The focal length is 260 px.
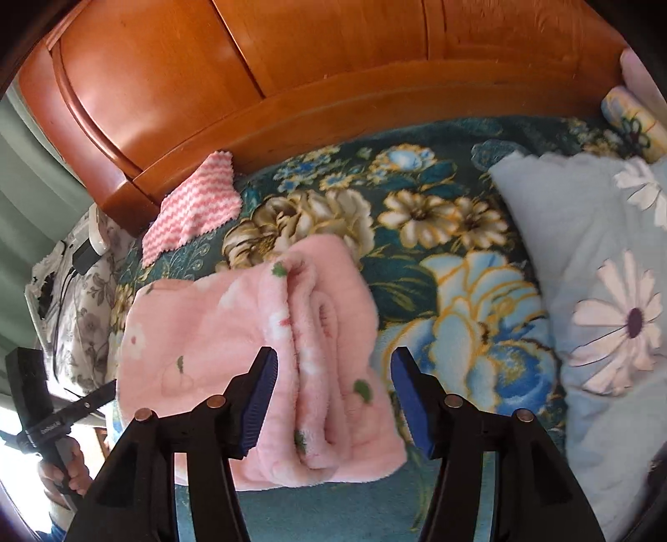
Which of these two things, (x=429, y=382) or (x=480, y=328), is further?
(x=480, y=328)

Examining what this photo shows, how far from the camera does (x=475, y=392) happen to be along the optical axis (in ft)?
0.604

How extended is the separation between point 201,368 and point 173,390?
39 mm

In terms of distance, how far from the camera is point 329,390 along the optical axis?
5.99 inches

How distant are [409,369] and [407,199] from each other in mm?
241

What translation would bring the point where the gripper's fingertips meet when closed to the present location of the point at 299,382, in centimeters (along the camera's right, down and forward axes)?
(-2.1, 2.2, 1.8)

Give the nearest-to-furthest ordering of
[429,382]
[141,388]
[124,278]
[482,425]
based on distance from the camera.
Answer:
[482,425]
[429,382]
[141,388]
[124,278]

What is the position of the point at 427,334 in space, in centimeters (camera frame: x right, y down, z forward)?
(8.6, 4.4, 21.8)

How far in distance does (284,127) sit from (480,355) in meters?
0.403

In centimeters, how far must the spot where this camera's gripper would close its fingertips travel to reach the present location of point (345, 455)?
7.0

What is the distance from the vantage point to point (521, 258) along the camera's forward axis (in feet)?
0.702

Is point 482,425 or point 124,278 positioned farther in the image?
point 124,278

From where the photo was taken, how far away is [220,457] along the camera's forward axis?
0.050 metres

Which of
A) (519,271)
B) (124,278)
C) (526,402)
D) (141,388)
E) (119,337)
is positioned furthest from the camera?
(124,278)

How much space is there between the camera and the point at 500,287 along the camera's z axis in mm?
212

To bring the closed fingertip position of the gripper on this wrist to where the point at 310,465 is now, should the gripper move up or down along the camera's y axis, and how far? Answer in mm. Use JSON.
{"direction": "down", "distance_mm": 66}

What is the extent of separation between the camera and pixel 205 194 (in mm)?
339

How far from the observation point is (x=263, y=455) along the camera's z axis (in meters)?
0.116

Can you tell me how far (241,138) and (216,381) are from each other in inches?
14.28

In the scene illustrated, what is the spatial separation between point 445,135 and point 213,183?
1.210 ft

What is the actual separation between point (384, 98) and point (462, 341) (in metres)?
0.359

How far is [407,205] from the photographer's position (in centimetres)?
27.9

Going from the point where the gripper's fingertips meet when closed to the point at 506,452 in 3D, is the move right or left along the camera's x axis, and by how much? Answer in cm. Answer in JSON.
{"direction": "right", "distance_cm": 5.1}

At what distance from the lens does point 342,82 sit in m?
0.287

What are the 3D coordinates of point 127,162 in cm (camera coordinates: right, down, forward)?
(-37.2, -22.5, 31.2)

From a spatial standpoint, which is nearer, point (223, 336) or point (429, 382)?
point (429, 382)

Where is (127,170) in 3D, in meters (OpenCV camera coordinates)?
(-0.381, -0.216, 0.324)
